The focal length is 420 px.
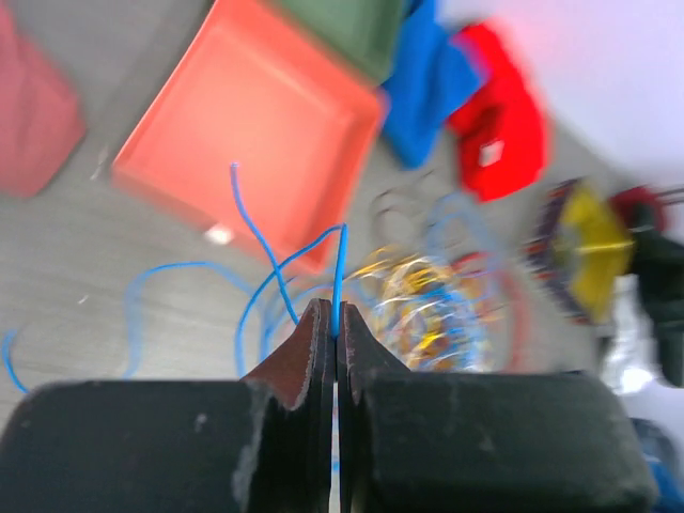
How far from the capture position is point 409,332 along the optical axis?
487 mm

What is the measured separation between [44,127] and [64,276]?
0.363 feet

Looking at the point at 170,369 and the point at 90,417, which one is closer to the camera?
the point at 90,417

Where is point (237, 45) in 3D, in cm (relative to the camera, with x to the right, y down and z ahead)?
(-10.4, -21.0, 41.0)

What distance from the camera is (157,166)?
36.5cm

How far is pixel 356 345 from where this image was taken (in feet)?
0.321

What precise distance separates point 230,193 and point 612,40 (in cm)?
53.0

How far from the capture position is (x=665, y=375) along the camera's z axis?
627 millimetres

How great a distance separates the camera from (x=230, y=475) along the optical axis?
0.030 m

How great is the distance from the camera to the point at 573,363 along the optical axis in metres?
0.675

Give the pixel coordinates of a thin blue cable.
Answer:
[340, 262]

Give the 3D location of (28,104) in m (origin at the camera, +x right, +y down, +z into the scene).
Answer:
(-0.217, -0.106, 0.286)

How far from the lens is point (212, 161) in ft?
1.279

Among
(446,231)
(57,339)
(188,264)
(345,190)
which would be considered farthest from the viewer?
(446,231)

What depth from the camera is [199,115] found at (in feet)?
1.270

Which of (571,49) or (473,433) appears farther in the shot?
(571,49)

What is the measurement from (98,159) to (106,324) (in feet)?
0.443

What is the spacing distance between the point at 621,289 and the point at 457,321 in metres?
0.349
